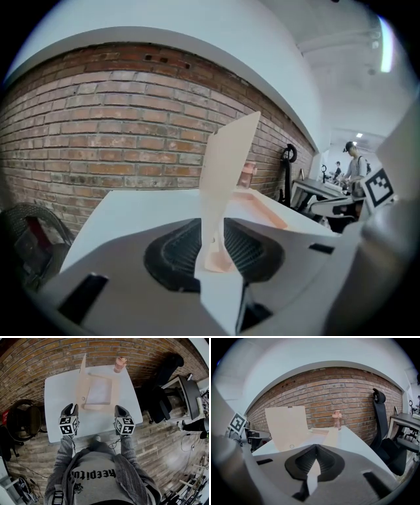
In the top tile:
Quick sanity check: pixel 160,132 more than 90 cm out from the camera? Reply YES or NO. NO
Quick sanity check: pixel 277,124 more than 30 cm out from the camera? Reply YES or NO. YES
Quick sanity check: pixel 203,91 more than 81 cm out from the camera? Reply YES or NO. NO
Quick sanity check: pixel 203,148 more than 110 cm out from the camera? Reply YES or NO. NO
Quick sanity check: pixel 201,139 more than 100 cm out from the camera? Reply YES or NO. NO
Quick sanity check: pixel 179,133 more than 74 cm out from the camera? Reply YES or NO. NO
